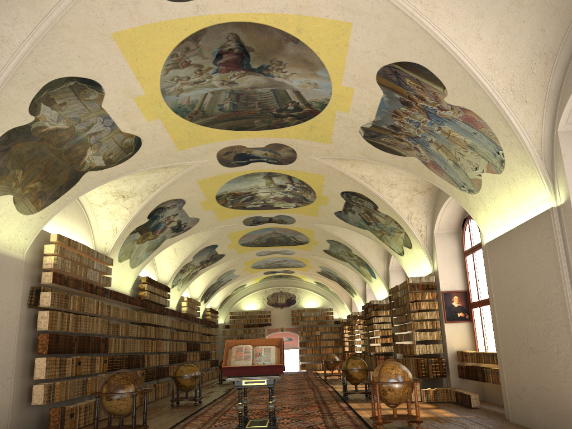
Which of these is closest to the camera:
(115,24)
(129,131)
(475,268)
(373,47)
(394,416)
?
(115,24)

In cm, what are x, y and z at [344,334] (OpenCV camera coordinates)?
(454, 858, 3848)

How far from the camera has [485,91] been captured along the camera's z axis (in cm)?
862

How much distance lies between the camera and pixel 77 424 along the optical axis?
478 inches

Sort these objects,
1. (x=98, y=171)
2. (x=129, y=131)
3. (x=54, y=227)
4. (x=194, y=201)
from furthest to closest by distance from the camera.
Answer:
(x=194, y=201) > (x=54, y=227) > (x=98, y=171) > (x=129, y=131)

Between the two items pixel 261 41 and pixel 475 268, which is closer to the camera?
pixel 261 41

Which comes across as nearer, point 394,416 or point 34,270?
point 394,416

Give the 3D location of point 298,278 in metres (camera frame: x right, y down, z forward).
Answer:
(0.99, 4.46, 40.90)

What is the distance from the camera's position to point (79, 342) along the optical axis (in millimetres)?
13446

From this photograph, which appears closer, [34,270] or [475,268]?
[34,270]

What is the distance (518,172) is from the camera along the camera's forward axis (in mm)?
9458

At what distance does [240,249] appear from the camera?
91.6 ft

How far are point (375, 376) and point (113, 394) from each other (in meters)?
5.45

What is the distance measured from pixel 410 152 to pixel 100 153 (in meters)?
7.58

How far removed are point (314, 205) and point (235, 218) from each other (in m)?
3.88

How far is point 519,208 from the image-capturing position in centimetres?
995

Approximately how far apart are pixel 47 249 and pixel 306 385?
14682 mm

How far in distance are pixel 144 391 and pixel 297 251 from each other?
19688 mm

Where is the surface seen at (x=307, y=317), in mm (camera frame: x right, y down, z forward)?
(1744, 7511, 40173)

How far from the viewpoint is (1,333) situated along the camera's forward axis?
1085cm

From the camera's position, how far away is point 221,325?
40.9 m

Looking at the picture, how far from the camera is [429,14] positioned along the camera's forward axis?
7.92m

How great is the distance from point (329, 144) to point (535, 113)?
19.7ft
